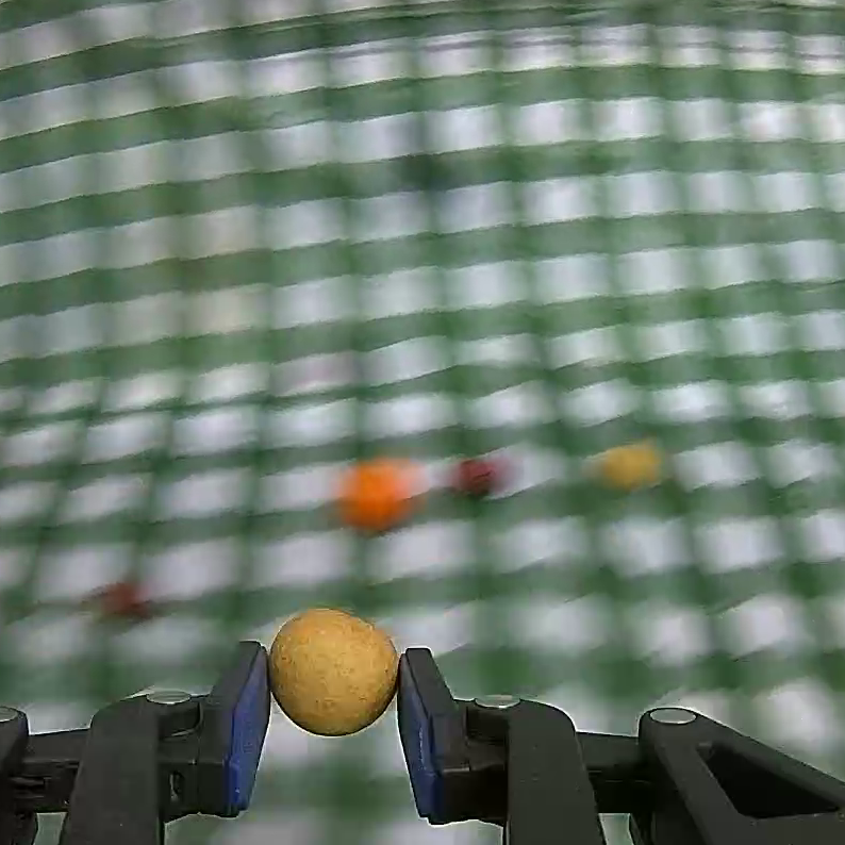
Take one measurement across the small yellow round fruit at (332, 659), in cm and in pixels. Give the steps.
Actual span ~ 2.3 cm
Edge pixels: (328, 735), (336, 609)
Apparent span = sqrt((336 - 328)**2 + (735 - 609)**2) = 126 px
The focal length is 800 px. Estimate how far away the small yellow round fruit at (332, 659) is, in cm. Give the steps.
Distance from the camera = focal length * actual span / apparent span = 800 * 2.3 / 126 = 14.6 cm
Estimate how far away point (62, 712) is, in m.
0.330
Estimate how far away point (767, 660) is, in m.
0.306
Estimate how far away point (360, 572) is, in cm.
38.7
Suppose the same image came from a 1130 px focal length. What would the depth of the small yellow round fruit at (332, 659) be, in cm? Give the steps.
Distance from the camera = focal length * actual span / apparent span = 1130 * 2.3 / 126 = 20.6 cm
